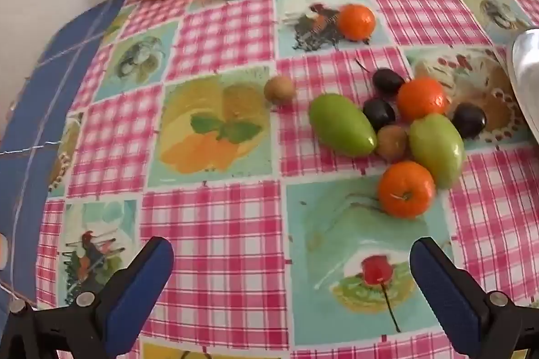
If this photo were turned upside down, would the round orange seen at (406, 188) show up to the left or right of the small brown fruit seen at (280, 90)? -> left
Reading the picture as a north-up map, is the green mango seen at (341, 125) further north than the round orange seen at (406, 188)? -> yes
Sweeping the round orange seen at (406, 188) away from the small brown fruit seen at (280, 90) means moving it which way in the image, left or right? -> right
